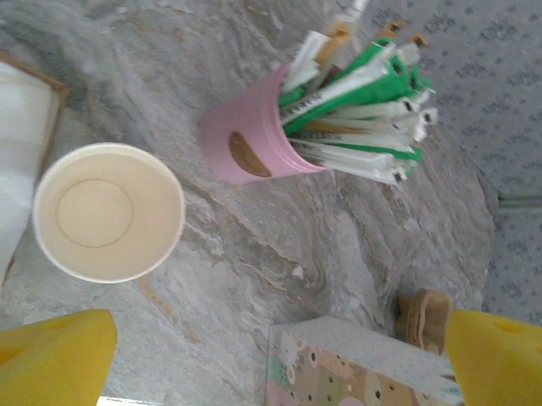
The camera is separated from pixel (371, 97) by 27.6 cm.
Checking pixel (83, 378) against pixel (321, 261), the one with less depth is pixel (83, 378).
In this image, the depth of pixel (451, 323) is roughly 9.0 cm.
